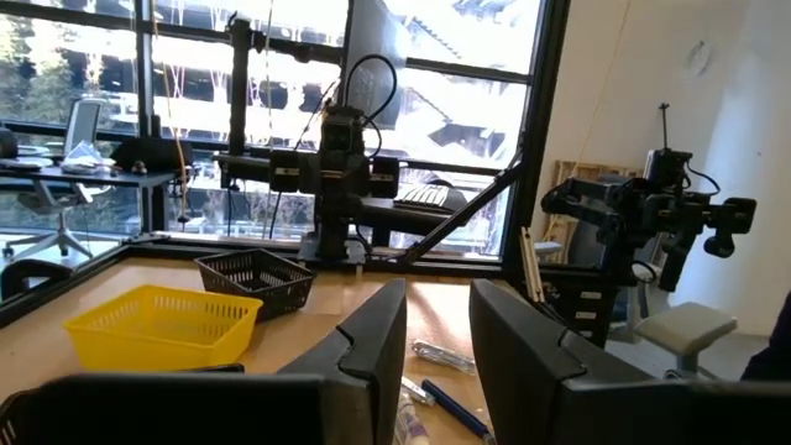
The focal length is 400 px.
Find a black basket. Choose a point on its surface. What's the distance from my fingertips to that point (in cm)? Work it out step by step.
Where the fingertips would meet: at (436, 296), depth ~ 11.0 cm
Black basket: at (251, 273), depth ~ 65.4 cm
Forward = object depth - fingertip depth = 65.4 - 11.0 = 54.4 cm
Right of the fingertips ~ -25.2 cm
Down from the fingertips ~ 5.9 cm
Total distance = sqrt(forward**2 + right**2 + down**2) = sqrt(54.4**2 + (-25.2)**2 + 5.9**2) = 60.2 cm
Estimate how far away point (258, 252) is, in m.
0.660
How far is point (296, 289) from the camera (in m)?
0.556
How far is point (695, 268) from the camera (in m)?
2.615
